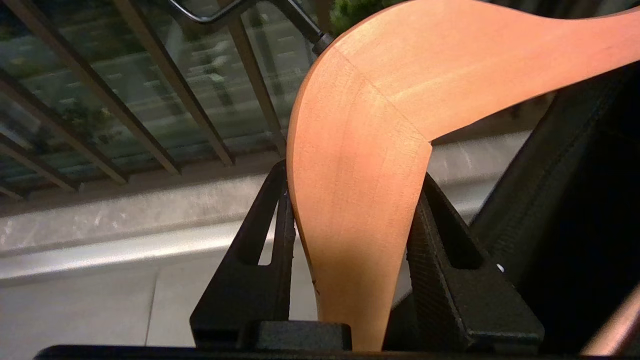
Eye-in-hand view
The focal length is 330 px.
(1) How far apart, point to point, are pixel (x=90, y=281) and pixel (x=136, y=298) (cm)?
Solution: 18.1 centimetres
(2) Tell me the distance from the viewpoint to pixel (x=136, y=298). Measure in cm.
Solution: 95.4 centimetres
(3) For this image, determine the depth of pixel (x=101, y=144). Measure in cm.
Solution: 64.0 centimetres
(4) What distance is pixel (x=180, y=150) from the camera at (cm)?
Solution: 68.0 centimetres
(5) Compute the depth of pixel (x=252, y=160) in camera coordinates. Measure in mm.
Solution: 729 millimetres
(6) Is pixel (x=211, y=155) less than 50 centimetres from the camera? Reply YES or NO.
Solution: NO
